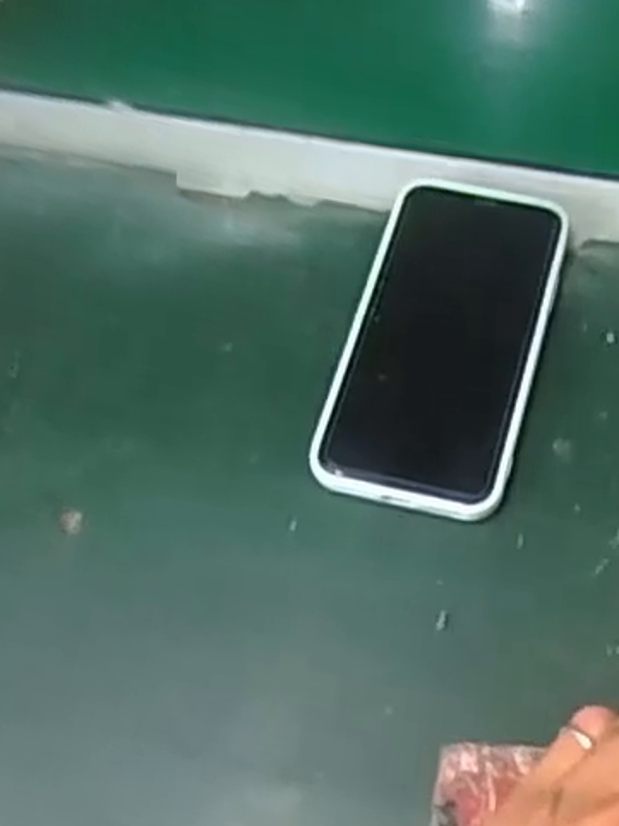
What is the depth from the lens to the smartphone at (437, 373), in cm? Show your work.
Edges: (480, 187), (398, 507)
Physical size across the view ≈ 13.1 cm
Size in the image = √((480 − 398)² + (507 − 187)²) = 330 px
Focal length ≈ 1160 px
Distance from the camera = focal length × physical size / size in the image = 1160 × 13.1 / 330 = 46.0 cm
